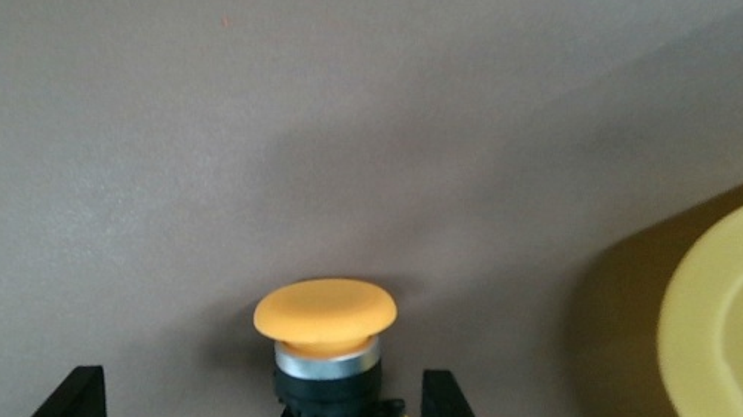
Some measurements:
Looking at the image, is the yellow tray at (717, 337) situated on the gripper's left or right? right
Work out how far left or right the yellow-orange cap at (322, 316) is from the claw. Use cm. right 1.4
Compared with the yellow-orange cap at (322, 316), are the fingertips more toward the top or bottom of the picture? bottom
